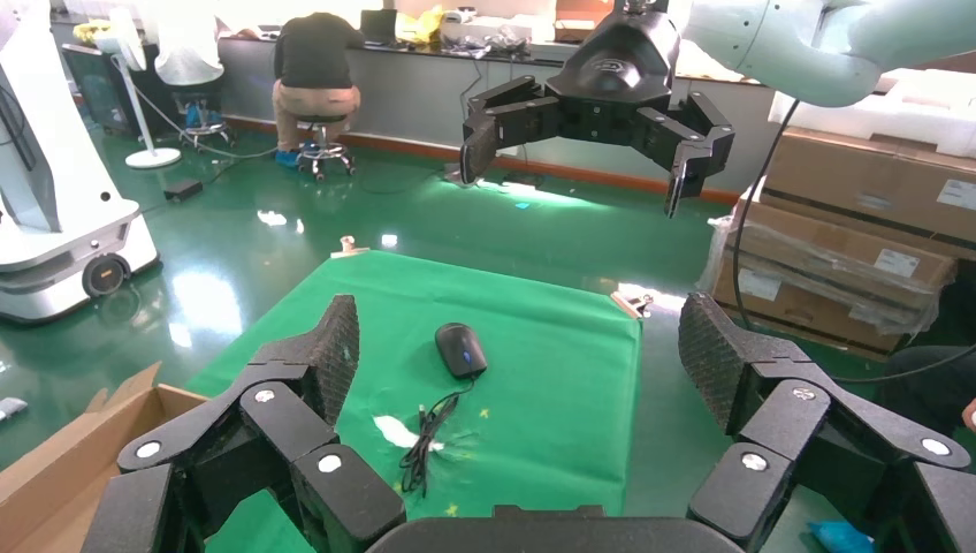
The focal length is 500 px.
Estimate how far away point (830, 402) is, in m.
0.104
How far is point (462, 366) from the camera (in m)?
0.686
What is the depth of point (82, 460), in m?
0.536
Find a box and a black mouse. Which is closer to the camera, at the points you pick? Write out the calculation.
Box: pixel (70, 451), depth: about 52.0 cm
Black mouse: pixel (462, 348), depth: about 70.1 cm
Compare the depths: 52.0 < 70.1
Closer to the camera: box
